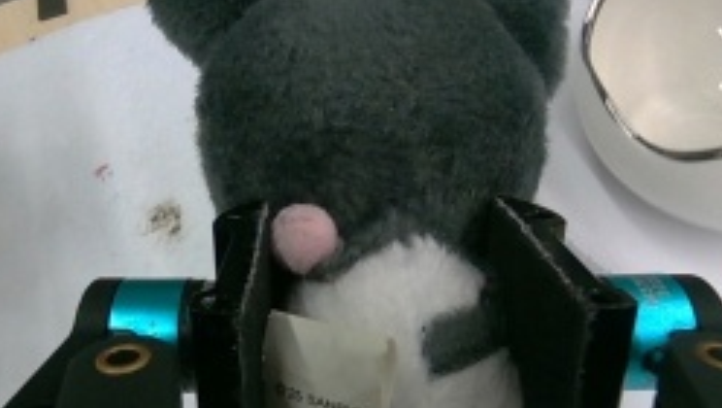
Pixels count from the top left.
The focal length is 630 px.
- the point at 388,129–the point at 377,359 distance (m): 0.03
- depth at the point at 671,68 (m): 0.31
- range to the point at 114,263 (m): 0.30
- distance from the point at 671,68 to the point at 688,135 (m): 0.03
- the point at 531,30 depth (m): 0.13
